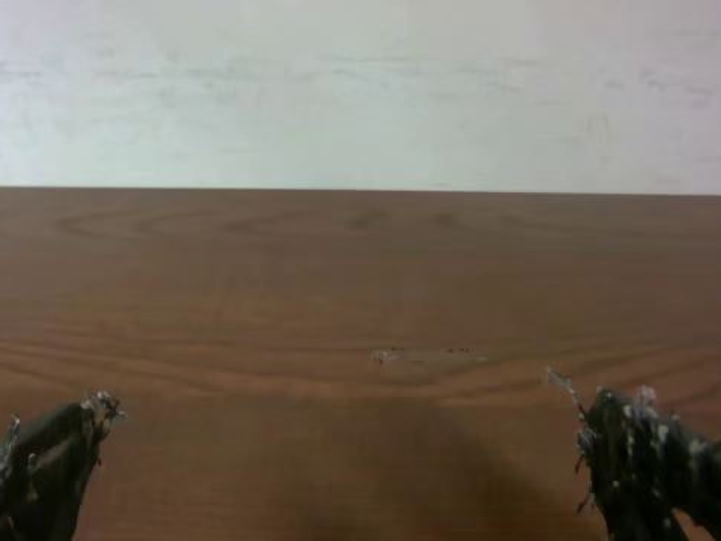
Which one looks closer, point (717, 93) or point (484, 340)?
point (484, 340)

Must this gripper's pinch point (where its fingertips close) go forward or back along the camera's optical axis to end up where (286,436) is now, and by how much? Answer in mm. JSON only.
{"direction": "forward", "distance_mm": 200}

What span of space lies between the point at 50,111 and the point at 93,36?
0.11 meters

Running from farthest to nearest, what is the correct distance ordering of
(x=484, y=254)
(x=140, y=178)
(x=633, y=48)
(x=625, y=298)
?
(x=140, y=178)
(x=633, y=48)
(x=484, y=254)
(x=625, y=298)

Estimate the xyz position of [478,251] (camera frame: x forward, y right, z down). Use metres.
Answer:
(0.494, 0.116, -0.019)

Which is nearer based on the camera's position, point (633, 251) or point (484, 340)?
point (484, 340)

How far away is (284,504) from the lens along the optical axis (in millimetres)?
257

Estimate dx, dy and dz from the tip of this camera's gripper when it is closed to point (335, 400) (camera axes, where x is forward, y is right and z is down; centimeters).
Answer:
(22.7, -1.0, 5.1)

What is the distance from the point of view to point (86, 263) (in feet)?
1.49

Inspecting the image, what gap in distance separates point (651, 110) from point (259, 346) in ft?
1.68

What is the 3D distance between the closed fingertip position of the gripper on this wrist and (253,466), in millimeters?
204

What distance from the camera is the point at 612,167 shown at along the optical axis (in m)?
0.60

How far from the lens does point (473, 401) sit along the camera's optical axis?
0.32m

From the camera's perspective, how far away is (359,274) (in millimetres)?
453

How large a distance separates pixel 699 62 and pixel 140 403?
0.64m

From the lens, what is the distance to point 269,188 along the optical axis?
61.3cm

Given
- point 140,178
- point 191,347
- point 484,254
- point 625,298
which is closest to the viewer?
point 191,347

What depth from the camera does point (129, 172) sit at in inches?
23.58

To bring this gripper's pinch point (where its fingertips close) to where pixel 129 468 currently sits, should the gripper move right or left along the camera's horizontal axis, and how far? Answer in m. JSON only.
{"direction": "left", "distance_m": 0.126}

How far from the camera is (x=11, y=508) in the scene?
0.217 ft

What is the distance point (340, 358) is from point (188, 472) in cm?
12.9

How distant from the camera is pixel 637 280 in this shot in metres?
0.46

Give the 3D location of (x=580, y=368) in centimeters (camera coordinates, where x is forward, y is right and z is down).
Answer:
(35.5, 15.5, 7.0)

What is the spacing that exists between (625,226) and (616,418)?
532 mm

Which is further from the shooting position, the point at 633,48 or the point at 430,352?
the point at 633,48

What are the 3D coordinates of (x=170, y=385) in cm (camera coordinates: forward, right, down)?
(32.6, -13.0, 7.9)

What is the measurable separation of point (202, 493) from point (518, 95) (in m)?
0.51
